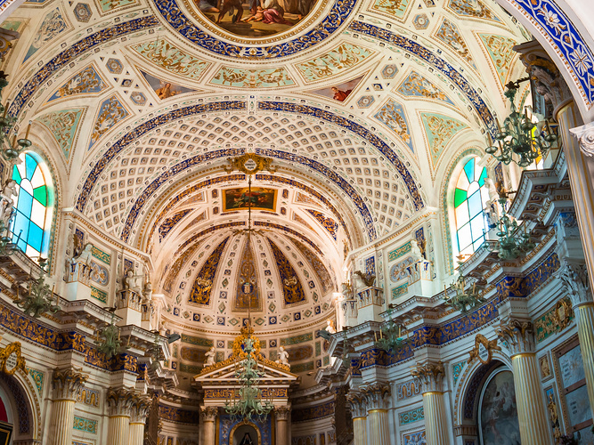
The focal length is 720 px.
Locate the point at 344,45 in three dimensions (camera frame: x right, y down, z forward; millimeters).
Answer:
(1085, -4077, 16612)

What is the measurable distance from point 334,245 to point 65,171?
10.3 m

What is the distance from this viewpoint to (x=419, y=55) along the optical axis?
16.0 m

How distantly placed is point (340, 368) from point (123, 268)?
7.20 metres

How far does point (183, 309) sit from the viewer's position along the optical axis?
2826 cm

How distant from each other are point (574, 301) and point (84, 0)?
10.5 metres

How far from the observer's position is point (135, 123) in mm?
18491

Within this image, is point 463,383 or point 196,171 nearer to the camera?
point 463,383

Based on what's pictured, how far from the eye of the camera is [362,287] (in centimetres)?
2105

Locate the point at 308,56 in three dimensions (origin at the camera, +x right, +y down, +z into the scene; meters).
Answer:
(0.27, -3.95, 17.10)

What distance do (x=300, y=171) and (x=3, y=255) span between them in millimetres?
10346

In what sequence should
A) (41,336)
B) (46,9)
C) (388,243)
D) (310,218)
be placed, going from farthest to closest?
(310,218)
(388,243)
(41,336)
(46,9)

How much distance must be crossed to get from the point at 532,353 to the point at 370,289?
6.85 metres

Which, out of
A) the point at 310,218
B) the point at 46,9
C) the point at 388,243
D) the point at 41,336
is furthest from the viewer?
the point at 310,218

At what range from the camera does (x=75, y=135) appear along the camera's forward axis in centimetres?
1761

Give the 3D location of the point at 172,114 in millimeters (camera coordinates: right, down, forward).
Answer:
(-3294, -2860, 18849)

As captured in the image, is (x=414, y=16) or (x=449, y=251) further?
(x=449, y=251)

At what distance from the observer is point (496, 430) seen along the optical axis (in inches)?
638

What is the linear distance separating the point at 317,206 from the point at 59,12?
38.7ft

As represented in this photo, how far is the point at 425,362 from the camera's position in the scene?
18.0 m

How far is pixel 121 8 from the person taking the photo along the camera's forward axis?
14.7 m

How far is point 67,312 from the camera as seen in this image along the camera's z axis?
56.1ft

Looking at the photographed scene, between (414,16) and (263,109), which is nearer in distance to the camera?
(414,16)
